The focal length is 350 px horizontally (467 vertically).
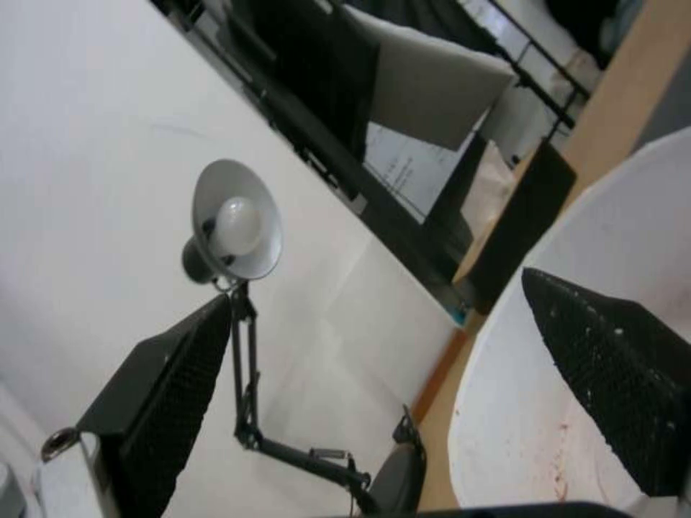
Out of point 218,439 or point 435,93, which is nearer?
point 218,439

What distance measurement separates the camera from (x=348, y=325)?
798mm

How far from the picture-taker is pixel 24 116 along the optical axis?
0.749 metres

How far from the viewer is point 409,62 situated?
0.966 m

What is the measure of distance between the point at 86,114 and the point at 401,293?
0.758m

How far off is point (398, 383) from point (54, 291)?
75.6 cm

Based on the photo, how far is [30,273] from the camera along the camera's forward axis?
0.730 m

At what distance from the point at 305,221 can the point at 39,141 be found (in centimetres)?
58.5

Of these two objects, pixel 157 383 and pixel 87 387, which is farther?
pixel 87 387

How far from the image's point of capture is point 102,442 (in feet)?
0.211

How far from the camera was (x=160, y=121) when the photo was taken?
0.770 m

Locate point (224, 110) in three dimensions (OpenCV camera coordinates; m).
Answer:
(-0.272, -0.249, 0.788)

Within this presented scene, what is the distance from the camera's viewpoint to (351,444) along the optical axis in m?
0.784

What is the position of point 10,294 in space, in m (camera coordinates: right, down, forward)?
(-0.697, 0.058, 0.721)

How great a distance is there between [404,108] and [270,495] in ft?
3.008

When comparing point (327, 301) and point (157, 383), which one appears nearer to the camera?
point (157, 383)

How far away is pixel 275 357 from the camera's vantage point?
79.3 centimetres
